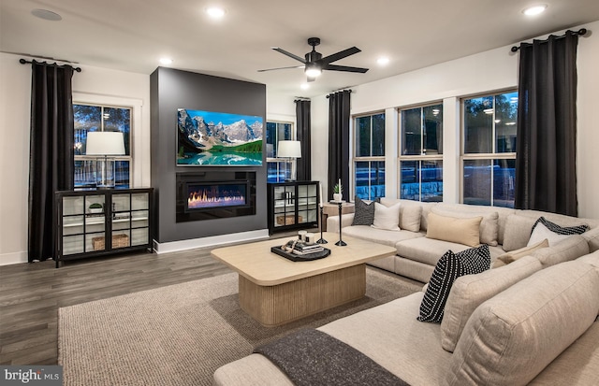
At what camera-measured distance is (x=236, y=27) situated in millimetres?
3588

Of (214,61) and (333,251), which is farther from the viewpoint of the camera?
(214,61)

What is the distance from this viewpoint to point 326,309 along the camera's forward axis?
119 inches

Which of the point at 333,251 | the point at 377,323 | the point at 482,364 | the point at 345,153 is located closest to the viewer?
the point at 482,364

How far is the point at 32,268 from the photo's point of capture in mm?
4293

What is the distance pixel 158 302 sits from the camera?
3.23 metres

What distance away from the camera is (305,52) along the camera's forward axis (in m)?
4.33

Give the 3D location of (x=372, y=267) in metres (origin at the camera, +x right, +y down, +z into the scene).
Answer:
(0.90, 0.91, 4.27)

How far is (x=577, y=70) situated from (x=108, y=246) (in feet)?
19.2

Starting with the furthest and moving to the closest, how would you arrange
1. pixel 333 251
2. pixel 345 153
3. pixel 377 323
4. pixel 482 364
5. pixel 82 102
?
1. pixel 345 153
2. pixel 82 102
3. pixel 333 251
4. pixel 377 323
5. pixel 482 364

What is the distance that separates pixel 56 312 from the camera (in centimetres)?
302

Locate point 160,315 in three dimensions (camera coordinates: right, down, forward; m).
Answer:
(-1.17, 1.04, 2.96)

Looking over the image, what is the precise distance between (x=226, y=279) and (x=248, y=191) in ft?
7.60

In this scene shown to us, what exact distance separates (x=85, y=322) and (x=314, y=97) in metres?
5.54

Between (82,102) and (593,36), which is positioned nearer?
(593,36)

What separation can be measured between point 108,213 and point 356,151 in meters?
4.12

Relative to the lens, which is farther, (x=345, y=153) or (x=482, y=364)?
(x=345, y=153)

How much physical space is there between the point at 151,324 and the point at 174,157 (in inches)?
114

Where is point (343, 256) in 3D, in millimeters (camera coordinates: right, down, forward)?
(382, 559, 3072)

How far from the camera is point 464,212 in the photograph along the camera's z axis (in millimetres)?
4031

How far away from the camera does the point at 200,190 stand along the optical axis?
5418mm

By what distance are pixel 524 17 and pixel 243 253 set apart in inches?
136

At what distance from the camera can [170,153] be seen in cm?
510
